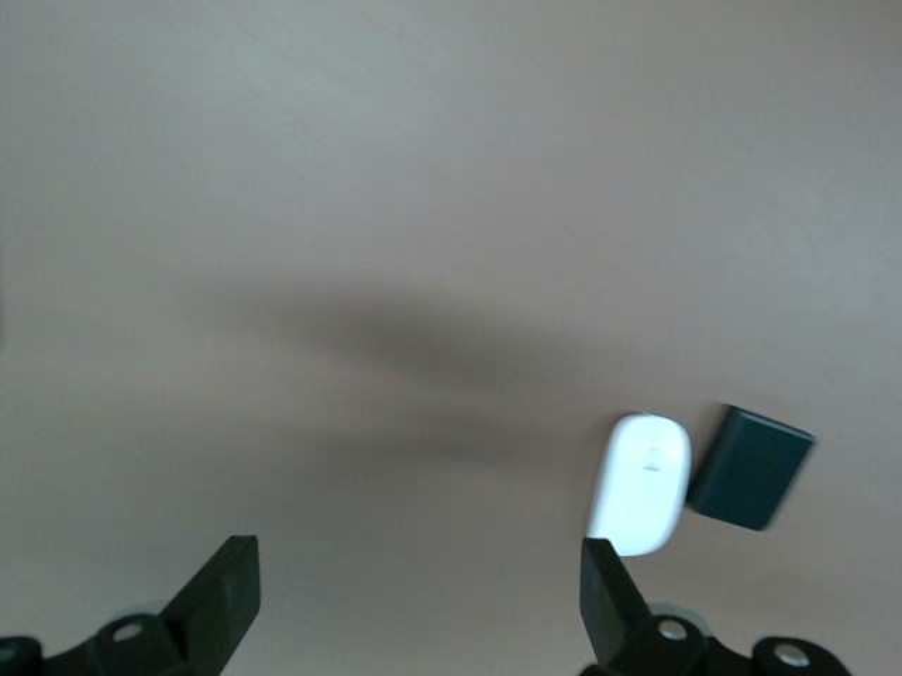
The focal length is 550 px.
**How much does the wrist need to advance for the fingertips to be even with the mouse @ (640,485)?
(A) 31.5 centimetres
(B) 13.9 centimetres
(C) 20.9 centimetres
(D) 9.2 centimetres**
C

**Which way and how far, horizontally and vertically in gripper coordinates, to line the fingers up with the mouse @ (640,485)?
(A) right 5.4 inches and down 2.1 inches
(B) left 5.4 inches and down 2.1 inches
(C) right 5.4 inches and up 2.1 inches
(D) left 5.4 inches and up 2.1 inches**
A

